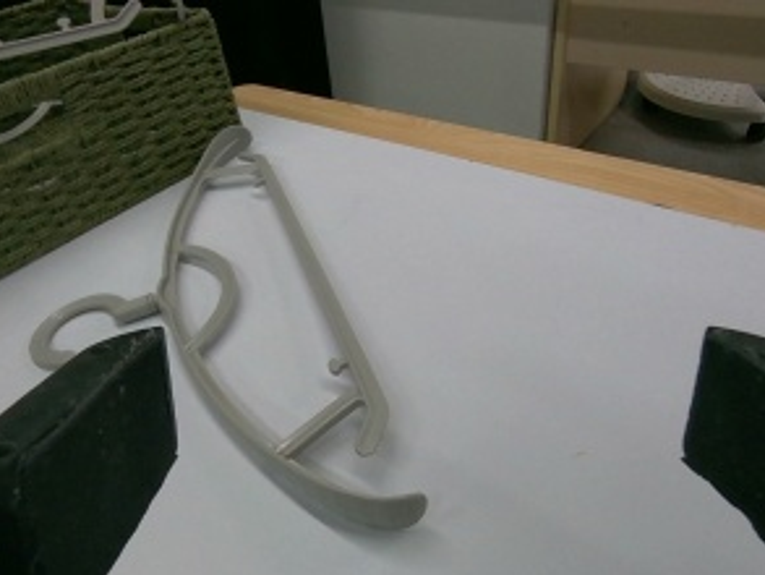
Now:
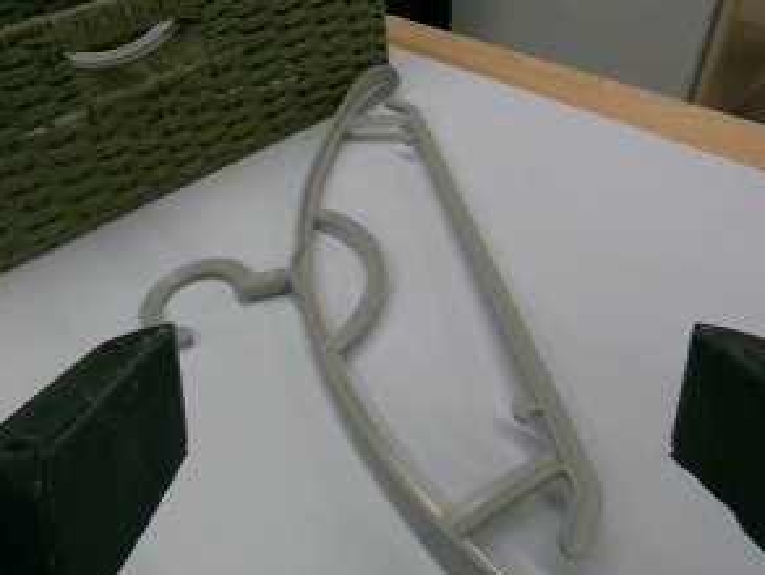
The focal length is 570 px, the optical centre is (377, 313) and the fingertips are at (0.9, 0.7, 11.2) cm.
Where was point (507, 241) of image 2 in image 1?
[336, 251]
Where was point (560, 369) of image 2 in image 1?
[370, 336]
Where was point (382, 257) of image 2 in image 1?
[234, 275]
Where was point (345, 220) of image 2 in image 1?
[205, 251]
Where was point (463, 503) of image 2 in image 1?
[289, 436]
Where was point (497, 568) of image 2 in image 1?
[312, 473]
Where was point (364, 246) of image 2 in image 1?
[219, 269]
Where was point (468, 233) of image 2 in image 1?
[302, 248]
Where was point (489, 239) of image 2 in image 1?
[322, 251]
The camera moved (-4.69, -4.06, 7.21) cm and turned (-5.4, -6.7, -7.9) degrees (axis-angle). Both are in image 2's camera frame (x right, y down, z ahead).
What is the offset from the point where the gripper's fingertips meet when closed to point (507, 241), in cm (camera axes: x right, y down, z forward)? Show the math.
In image 1: (336, 251)
Lens distortion: small
With the camera's turn undone = (336, 251) rotated by (5.4, 6.7, 7.9) degrees = (415, 196)
Parallax in x = 415 - 507 = -92 px
Pixels from centre = 415 - 377 = 38 px
Depth = (focal length * move right - pixels from centre * move ahead) / parallax = (570 * (-4.69) - 38 * 7.21) / (-92) = (-2673.3 - 273.98) / (-92) = -2947.28 / (-92) = 32.0 cm
Right of the camera = (x - centre x) * depth / focal length = (507 - 377) * 32.0 / 570 = 7.3 cm
Down from the camera = (y - centre y) * depth / focal length = (241 - 313) * 32.0 / 570 = -4.0 cm
From the fingertips = (right, down, depth) - fingertips = (7.3, -4.0, 32.0) - (0.9, 0.7, 11.2) = (6.4, -4.7, 20.8) cm
Between the fingers? no
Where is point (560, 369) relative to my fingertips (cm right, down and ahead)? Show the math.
In image 1: (370, 336)
Lens distortion: small
With the camera's turn undone = (370, 336) rotated by (5.4, 6.7, 7.9) degrees = (437, 286)
Parallax in x = 437 - 560 = -123 px
Pixels from centre = 437 - 377 = 60 px
Depth = (focal length * move right - pixels from centre * move ahead) / parallax = (570 * (-4.69) - 60 * 7.21) / (-123) = (-2673.3 - 432.6) / (-123) = -3105.9 / (-123) = 25.3 cm
Right of the camera = (x - centre x) * depth / focal length = (560 - 377) * 25.3 / 570 = 8.1 cm
Down from the camera = (y - centre y) * depth / focal length = (369 - 313) * 25.3 / 570 = 2.5 cm
From the fingertips = (right, down, depth) - fingertips = (8.1, 2.5, 25.3) - (0.9, 0.7, 11.2) = (7.2, 1.8, 14.1) cm
Between the fingers? no
